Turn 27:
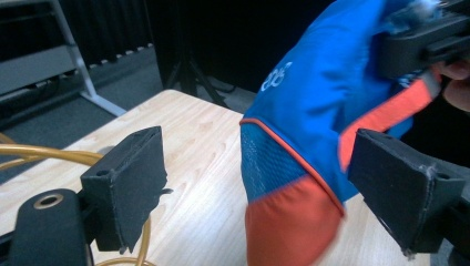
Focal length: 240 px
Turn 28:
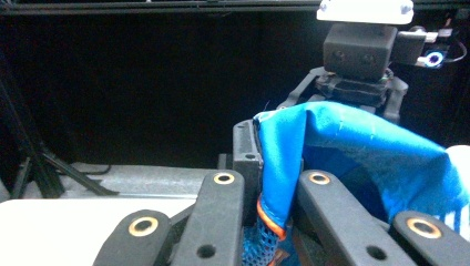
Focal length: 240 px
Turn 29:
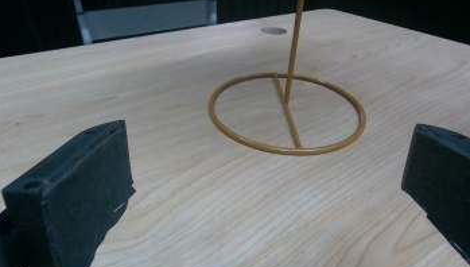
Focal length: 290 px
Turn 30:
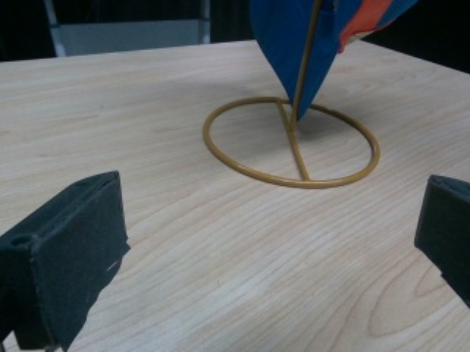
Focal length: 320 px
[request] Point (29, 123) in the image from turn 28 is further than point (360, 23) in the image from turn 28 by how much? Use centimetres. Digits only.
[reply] 101.6
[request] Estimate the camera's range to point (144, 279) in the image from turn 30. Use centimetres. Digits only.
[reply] 16.3
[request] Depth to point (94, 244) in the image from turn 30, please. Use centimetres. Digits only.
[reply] 7.6
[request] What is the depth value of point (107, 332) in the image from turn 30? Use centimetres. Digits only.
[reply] 14.0
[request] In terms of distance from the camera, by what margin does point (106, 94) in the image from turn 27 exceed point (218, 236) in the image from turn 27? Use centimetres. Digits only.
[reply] 142.1
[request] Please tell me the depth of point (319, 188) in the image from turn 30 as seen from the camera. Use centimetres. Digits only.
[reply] 23.5
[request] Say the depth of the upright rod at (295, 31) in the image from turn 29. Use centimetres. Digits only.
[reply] 26.3
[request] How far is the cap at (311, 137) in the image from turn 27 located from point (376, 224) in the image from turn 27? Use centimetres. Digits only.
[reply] 32.3
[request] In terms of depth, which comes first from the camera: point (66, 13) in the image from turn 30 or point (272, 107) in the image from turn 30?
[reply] point (272, 107) in the image from turn 30
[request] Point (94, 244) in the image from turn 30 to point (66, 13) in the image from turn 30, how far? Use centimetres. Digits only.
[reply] 180.2
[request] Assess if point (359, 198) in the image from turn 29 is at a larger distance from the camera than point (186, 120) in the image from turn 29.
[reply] No.
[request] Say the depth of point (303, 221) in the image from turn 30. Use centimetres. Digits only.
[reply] 20.6
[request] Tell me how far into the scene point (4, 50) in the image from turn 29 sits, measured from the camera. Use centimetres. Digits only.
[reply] 146.5
